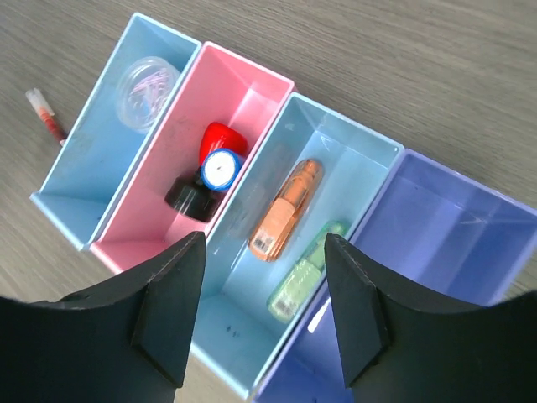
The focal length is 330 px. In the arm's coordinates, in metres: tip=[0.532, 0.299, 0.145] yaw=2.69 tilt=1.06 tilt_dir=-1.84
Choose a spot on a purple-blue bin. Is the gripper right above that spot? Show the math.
Purple-blue bin: at (435, 226)
Spot straight below the gripper: (306, 246)
Gap right in the image ≈ 0.089 m
Gap up in the image ≈ 0.013 m
Image right, in the arm's axes = (cos(yaw), sin(yaw)) = (cos(2.69), sin(2.69)) = (-0.900, 0.436)
Image up, in the arm's axes = (-sin(yaw), cos(yaw)) = (-0.436, -0.900)
Move = gap right × image right + gap up × image up = 0.089 × (-0.900, 0.436) + 0.013 × (-0.436, -0.900) = (-0.086, 0.027) m
New position = tip + move = (0.532, 0.299) + (-0.086, 0.027) = (0.446, 0.326) m
Length of the move = √((-0.086)² + 0.027²) = 0.090 m
Lined up (within 0.02 m)? 0.090 ≥ 0.02, so no
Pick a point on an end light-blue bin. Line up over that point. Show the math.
End light-blue bin: at (86, 180)
Spot straight below the gripper: (306, 246)
Gap right in the image ≈ -0.189 m
Gap up in the image ≈ 0.054 m
Image right, in the arm's axes = (cos(yaw), sin(yaw)) = (cos(2.69), sin(2.69)) = (-0.900, 0.436)
Image up, in the arm's axes = (-sin(yaw), cos(yaw)) = (-0.436, -0.900)
Move = gap right × image right + gap up × image up = -0.189 × (-0.900, 0.436) + 0.054 × (-0.436, -0.900) = (0.147, -0.131) m
New position = tip + move = (0.532, 0.299) + (0.147, -0.131) = (0.679, 0.168) m
Length of the move = √(0.147² + (-0.131)²) = 0.197 m
Lined up already (within 0.02 m)? 0.197 ≥ 0.02, so no
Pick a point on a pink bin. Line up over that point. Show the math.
Pink bin: at (228, 90)
Spot straight below the gripper: (306, 246)
Gap right in the image ≈ -0.058 m
Gap up in the image ≈ 0.121 m
Image right, in the arm's axes = (cos(yaw), sin(yaw)) = (cos(2.69), sin(2.69)) = (-0.900, 0.436)
Image up, in the arm's axes = (-sin(yaw), cos(yaw)) = (-0.436, -0.900)
Move = gap right × image right + gap up × image up = -0.058 × (-0.900, 0.436) + 0.121 × (-0.436, -0.900) = (-0.001, -0.134) m
New position = tip + move = (0.532, 0.299) + (-0.001, -0.134) = (0.531, 0.165) m
Length of the move = √((-0.001)² + (-0.134)²) = 0.134 m
Lined up already (within 0.02 m)? 0.134 ≥ 0.02, so no
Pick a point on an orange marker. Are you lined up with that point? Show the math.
Orange marker: at (34, 96)
Spot straight below the gripper: (306, 246)
Gap right in the image ≈ -0.310 m
Gap up in the image ≈ 0.165 m
Image right, in the arm's axes = (cos(yaw), sin(yaw)) = (cos(2.69), sin(2.69)) = (-0.900, 0.436)
Image up, in the arm's axes = (-sin(yaw), cos(yaw)) = (-0.436, -0.900)
Move = gap right × image right + gap up × image up = -0.310 × (-0.900, 0.436) + 0.165 × (-0.436, -0.900) = (0.207, -0.284) m
New position = tip + move = (0.532, 0.299) + (0.207, -0.284) = (0.739, 0.015) m
Length of the move = √(0.207² + (-0.284)²) = 0.351 m
Lined up (within 0.02 m)? 0.351 ≥ 0.02, so no
